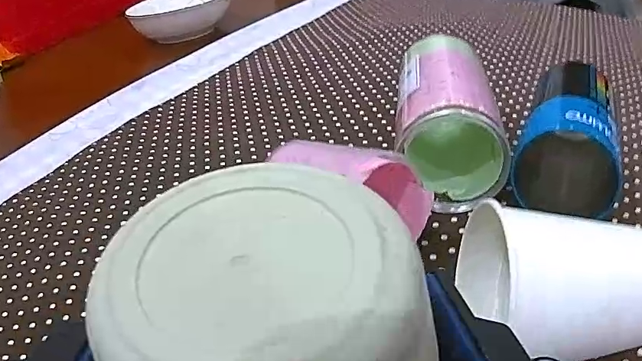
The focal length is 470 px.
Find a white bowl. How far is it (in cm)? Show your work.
Location: (185, 14)
Opposite edges: (135, 27), (229, 3)
Span in the image = sqrt((229 - 135)**2 + (27 - 3)**2) = 97 px
True span ~ 14.3 cm
Depth = focal length * true span / span in the image = 470 * 14.3 / 97 = 69.3 cm
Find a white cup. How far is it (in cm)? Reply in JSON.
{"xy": [581, 291], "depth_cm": 14.3}
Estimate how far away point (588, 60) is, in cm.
43.0
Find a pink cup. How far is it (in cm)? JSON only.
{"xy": [385, 173], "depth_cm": 21.6}
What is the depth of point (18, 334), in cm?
22.2
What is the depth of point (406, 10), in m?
0.64
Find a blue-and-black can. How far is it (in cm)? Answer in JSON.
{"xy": [568, 152], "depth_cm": 21.7}
